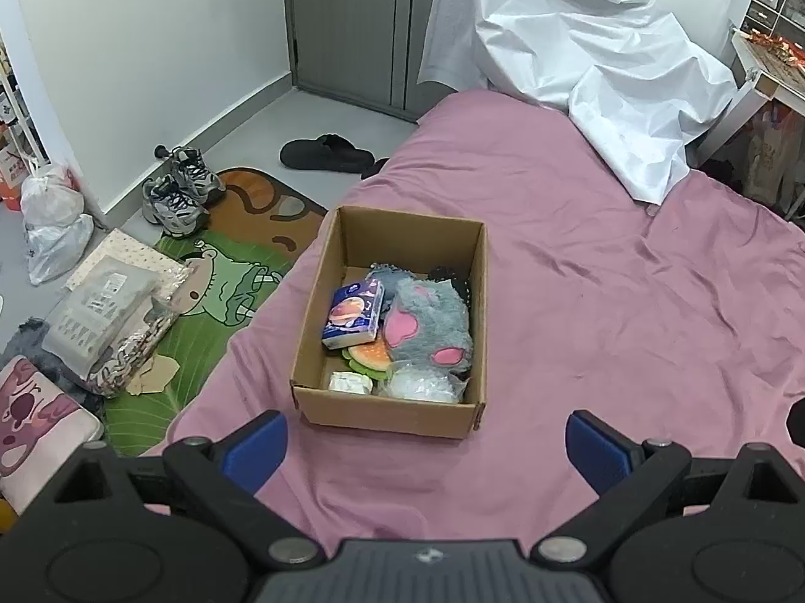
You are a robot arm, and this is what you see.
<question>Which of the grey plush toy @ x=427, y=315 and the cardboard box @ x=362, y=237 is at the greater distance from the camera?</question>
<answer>the cardboard box</answer>
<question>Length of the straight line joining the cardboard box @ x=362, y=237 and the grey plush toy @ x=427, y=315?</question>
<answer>about 133 millimeters</answer>
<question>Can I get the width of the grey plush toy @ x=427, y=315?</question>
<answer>about 75 millimeters</answer>
